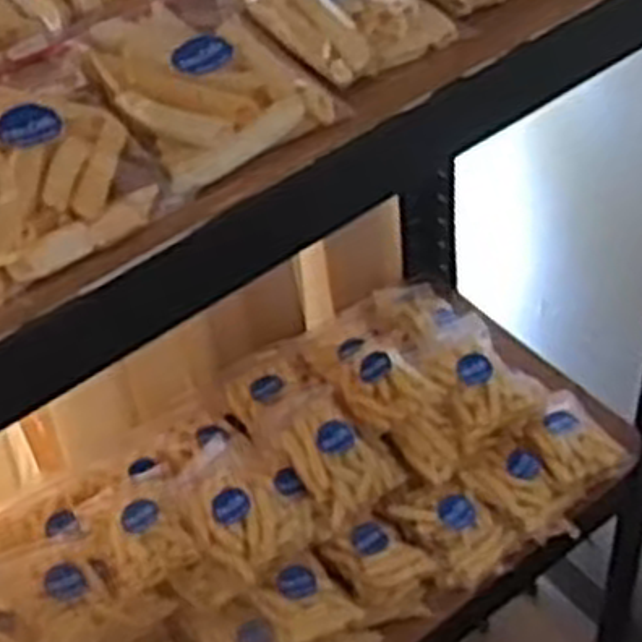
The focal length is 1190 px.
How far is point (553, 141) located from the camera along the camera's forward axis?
1175mm

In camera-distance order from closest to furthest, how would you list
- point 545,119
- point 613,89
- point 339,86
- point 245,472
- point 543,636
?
1. point 339,86
2. point 245,472
3. point 613,89
4. point 545,119
5. point 543,636

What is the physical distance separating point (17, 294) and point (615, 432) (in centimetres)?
70.4

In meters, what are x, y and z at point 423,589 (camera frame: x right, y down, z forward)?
(0.080, 0.210, 0.940)

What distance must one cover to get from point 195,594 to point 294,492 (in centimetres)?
10.7

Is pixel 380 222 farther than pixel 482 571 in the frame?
Yes

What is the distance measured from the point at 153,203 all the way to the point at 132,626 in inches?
17.19

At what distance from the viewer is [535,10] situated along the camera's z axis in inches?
24.18

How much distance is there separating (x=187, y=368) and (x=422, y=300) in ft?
0.743

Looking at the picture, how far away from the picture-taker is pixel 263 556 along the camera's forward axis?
87.3 centimetres

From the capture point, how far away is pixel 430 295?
3.645ft

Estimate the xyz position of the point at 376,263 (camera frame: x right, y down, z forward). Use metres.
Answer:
(0.055, -0.056, 1.167)

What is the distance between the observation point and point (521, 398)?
958mm

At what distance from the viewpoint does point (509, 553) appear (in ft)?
3.132

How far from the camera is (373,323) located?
3.532ft

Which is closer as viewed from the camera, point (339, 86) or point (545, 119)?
point (339, 86)

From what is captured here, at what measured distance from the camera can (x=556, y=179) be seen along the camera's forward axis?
1207 mm

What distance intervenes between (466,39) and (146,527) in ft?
1.499

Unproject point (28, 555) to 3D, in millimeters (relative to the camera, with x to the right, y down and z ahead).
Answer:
(-219, 175, 898)

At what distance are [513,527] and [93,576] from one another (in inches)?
12.88

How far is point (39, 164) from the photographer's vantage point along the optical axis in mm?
514

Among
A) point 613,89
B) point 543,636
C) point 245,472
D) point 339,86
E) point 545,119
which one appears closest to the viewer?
point 339,86

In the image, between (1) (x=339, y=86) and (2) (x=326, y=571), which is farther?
(2) (x=326, y=571)
